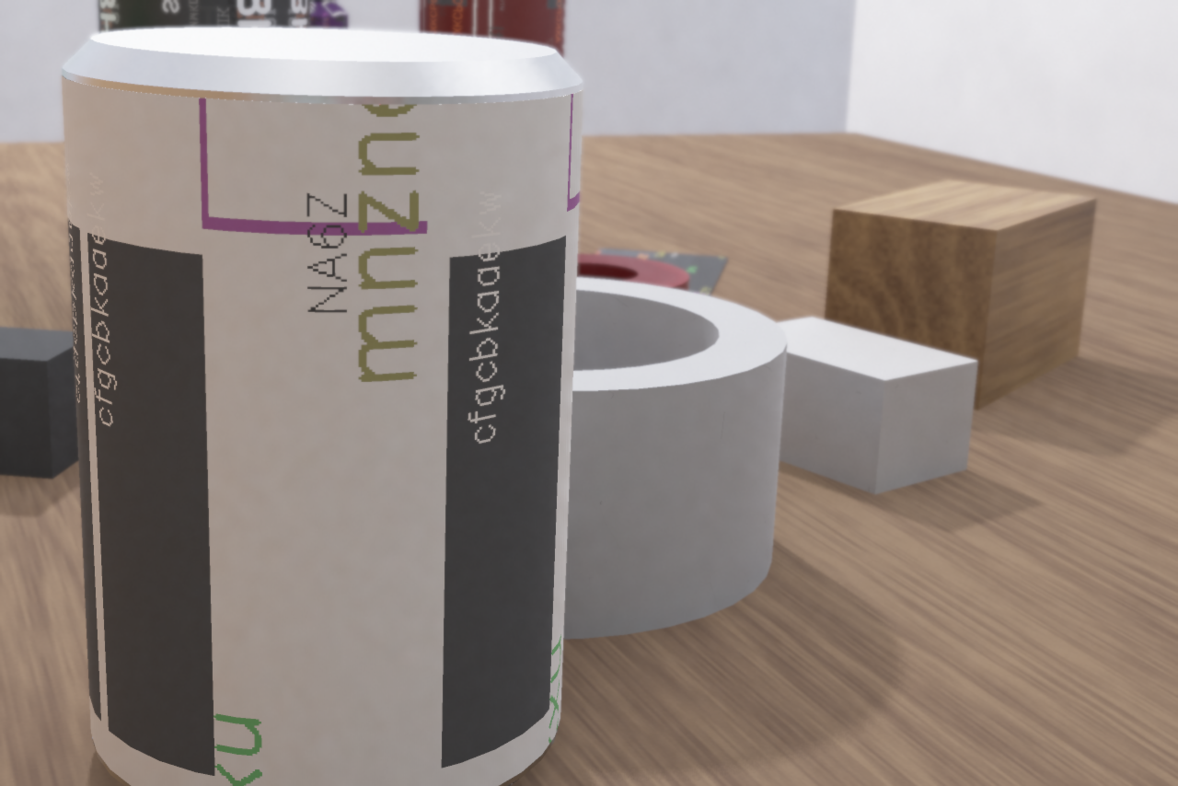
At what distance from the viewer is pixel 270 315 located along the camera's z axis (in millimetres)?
212

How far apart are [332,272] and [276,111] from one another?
21 millimetres

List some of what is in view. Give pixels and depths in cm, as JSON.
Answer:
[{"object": "can", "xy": [322, 400], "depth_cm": 21.5}]

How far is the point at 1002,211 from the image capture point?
494 mm

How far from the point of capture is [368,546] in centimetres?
22.2

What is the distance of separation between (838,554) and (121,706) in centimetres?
17.0

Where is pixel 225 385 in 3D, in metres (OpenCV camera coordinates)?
(-0.047, -0.001, 0.215)

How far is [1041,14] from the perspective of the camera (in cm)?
98.5

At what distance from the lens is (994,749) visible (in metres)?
0.272

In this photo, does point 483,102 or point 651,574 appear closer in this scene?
point 483,102

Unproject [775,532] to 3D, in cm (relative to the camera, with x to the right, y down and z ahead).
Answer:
(4.2, 3.1, 36.9)

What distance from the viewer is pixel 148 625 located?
230 millimetres

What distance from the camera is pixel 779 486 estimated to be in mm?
400

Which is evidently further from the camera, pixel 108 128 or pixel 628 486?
pixel 628 486

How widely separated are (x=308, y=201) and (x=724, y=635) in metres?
0.140

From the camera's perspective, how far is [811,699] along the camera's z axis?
0.944 ft

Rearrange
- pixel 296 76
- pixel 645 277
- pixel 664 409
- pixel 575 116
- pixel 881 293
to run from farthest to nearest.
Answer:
pixel 645 277, pixel 881 293, pixel 664 409, pixel 575 116, pixel 296 76

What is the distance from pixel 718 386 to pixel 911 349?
0.126 meters
